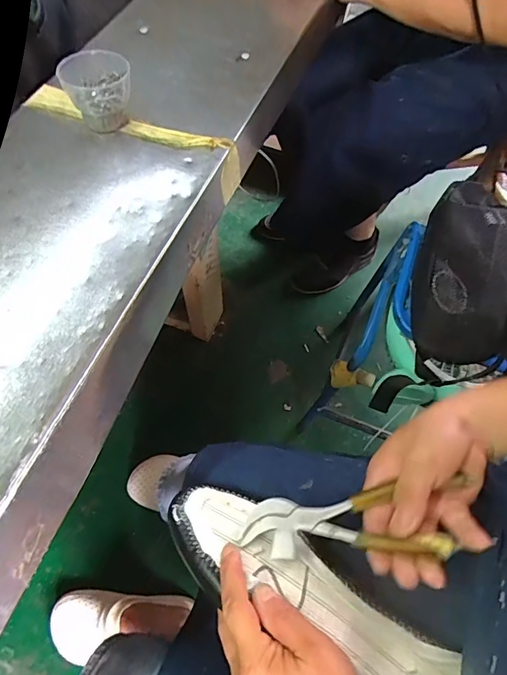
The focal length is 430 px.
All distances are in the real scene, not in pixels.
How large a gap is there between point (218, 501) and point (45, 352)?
0.193 m

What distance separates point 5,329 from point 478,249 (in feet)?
1.815

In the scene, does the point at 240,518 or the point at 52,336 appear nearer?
the point at 52,336

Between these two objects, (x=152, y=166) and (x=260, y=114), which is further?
(x=260, y=114)

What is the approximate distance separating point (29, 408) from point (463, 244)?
0.538 m

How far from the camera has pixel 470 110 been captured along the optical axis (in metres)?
0.700

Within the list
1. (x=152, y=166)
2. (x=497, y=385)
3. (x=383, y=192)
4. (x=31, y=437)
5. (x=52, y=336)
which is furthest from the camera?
(x=383, y=192)

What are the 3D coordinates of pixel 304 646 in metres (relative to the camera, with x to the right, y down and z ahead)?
(0.034, 0.205, 0.287)

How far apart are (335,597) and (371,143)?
2.339 feet

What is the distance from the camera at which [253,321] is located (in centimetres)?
114.0

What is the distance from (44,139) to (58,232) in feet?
0.420

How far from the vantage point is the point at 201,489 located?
0.394 meters

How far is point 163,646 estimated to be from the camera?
40.8cm

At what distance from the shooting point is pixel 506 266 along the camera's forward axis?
57.7 centimetres

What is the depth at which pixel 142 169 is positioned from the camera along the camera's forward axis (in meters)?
0.408

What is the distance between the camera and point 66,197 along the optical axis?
1.275 ft

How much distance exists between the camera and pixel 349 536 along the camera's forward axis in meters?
0.342

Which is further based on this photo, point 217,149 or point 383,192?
point 383,192

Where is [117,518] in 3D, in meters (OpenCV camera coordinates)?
(-0.285, 0.379, 0.908)

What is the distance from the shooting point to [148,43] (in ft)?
1.695

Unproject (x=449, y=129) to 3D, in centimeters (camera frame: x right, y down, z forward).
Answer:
(32.8, -34.9, 72.8)

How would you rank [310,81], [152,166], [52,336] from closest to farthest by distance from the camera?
1. [52,336]
2. [152,166]
3. [310,81]

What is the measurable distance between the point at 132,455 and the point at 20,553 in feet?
2.263
